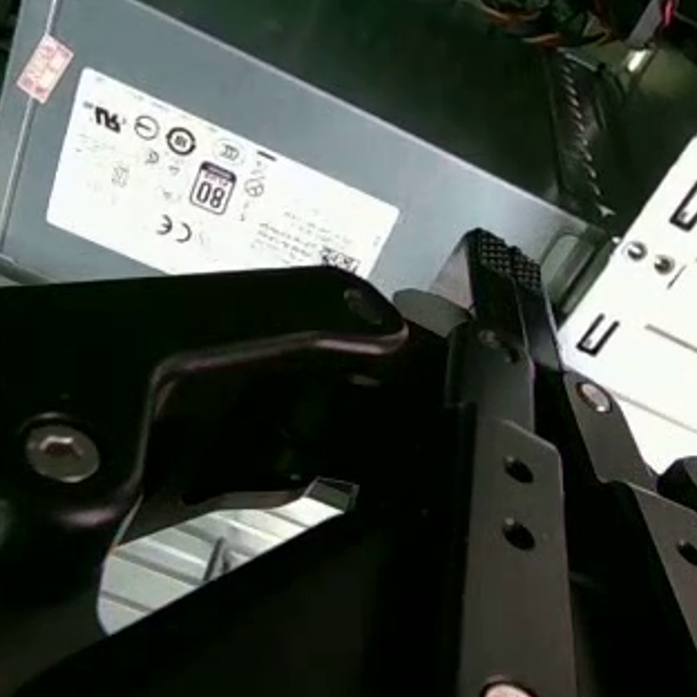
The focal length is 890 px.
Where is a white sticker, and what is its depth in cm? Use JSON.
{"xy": [168, 191], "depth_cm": 21.0}
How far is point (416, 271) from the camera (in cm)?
21.8
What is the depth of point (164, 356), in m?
0.089
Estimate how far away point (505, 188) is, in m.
0.204
